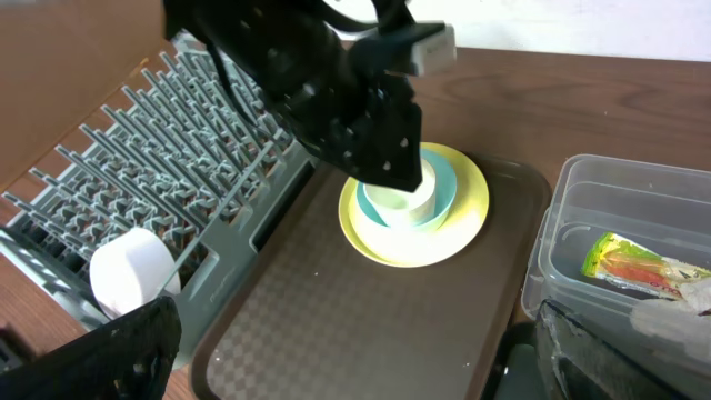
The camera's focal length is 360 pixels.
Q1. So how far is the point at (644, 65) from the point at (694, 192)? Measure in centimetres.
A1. 28.4cm.

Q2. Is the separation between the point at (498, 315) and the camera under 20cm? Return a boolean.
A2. False

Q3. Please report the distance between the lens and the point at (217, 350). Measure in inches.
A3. 16.5in.

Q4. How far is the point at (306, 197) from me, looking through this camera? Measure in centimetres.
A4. 51.1cm.

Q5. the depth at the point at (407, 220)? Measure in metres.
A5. 0.377m.

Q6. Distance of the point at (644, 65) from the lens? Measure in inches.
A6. 19.3in.

